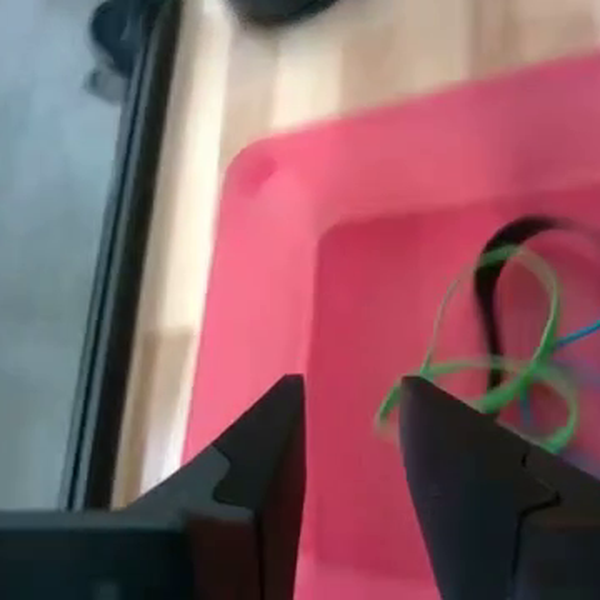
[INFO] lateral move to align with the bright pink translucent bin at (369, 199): 2 cm right
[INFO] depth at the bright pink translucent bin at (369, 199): 26 cm
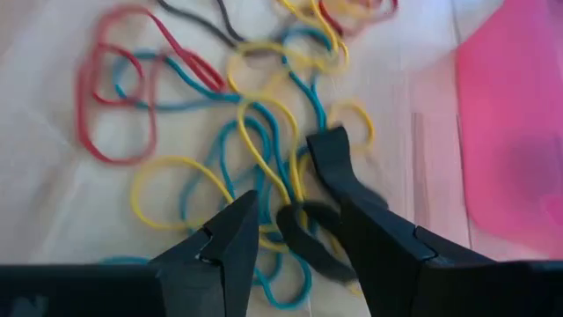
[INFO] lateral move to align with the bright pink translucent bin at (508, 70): 14 cm right
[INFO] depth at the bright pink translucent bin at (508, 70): 19 cm
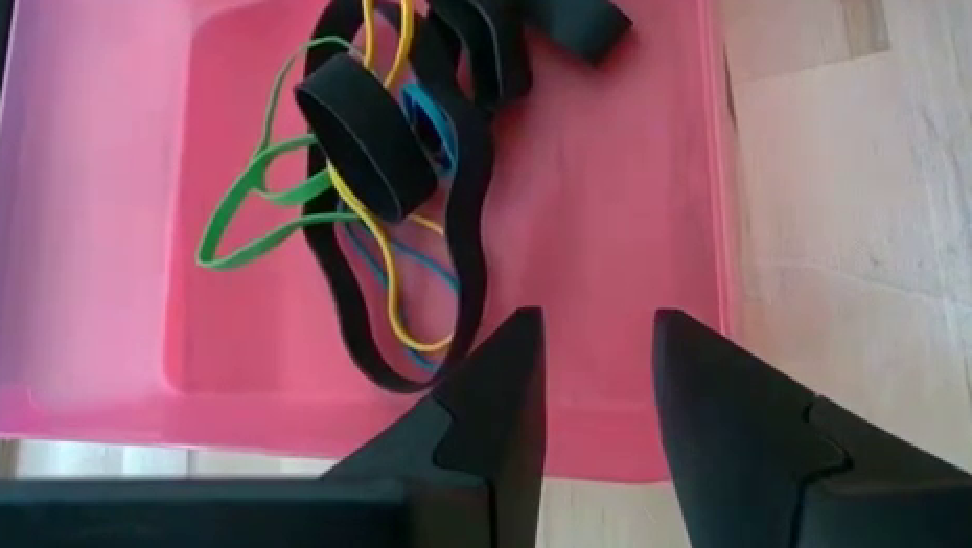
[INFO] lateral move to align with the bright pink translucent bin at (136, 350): 17 cm left
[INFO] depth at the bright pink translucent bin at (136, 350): 27 cm
